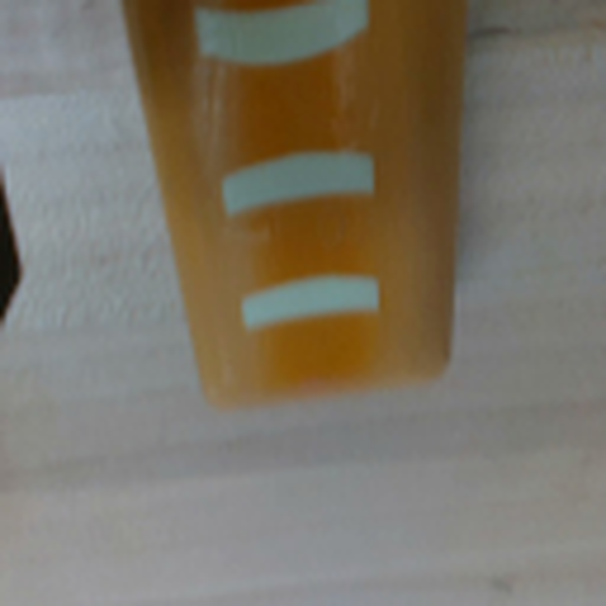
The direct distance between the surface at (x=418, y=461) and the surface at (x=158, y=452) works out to 2.4 in.
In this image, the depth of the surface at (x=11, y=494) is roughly 5.7 in.
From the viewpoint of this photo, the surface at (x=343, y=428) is 5.3 in away.
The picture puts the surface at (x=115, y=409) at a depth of 5.2 in.
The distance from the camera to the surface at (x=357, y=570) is 6.2 in.
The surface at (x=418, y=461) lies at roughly 5.5 in from the camera.
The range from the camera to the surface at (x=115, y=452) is 5.4 in.
